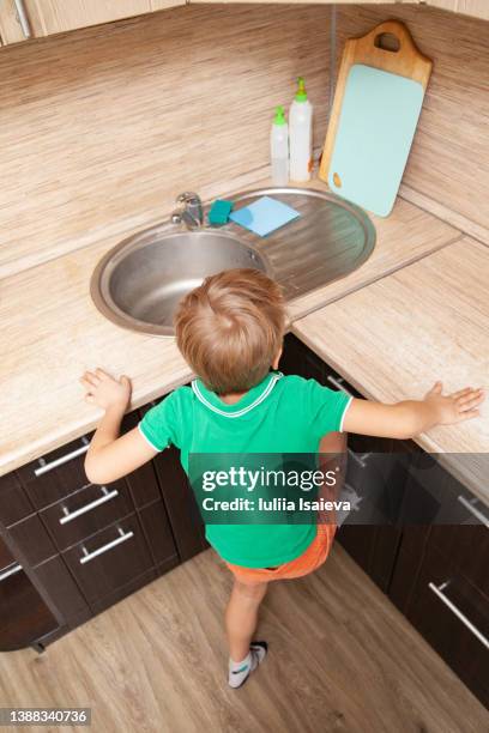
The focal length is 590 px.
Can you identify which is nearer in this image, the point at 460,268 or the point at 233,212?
the point at 460,268

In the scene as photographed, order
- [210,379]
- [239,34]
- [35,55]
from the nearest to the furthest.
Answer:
[210,379], [35,55], [239,34]

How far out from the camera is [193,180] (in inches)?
63.4

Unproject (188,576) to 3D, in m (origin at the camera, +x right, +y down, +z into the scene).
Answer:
(-0.16, 0.61, 1.73)

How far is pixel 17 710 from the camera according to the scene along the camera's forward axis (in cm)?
150

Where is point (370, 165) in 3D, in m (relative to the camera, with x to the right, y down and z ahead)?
(0.32, -0.51, 1.52)

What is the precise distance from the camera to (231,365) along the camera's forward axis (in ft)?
2.89

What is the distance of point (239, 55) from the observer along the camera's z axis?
4.86ft

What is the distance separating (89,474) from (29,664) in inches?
32.9

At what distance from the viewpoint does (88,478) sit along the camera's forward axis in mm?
1202

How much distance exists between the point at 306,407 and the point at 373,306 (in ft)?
1.21

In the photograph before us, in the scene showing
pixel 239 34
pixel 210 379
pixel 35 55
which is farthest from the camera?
pixel 239 34

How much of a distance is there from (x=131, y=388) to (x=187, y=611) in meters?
0.83

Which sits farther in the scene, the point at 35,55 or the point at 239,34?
the point at 239,34

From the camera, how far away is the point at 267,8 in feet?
4.76

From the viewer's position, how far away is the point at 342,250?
4.79 ft

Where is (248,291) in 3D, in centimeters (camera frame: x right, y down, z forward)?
(1, -11, 88)

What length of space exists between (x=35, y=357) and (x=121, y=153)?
0.57m

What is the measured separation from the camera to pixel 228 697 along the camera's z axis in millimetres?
1495

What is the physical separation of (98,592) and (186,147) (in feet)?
3.88

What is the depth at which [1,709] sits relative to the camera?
150 centimetres

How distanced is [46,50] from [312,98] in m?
0.75
